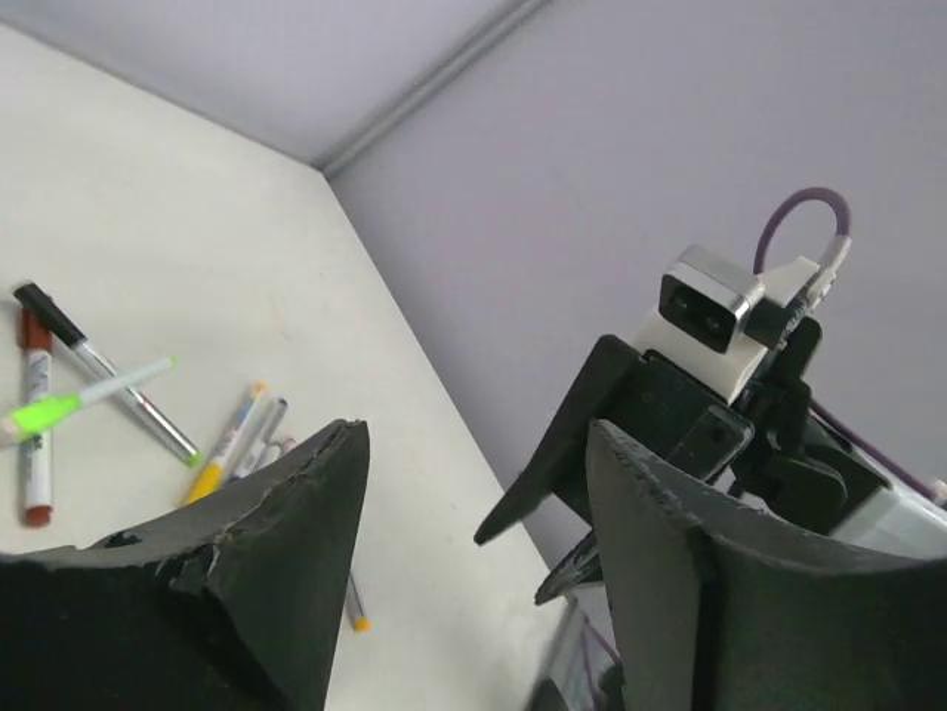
Is the pen at [27, 295] rightward of where the gripper currently is? Yes or no? Answer: No
what's the forward distance to the pen at [27, 295] from the fingertips along the gripper's axis Answer: 0.146 m
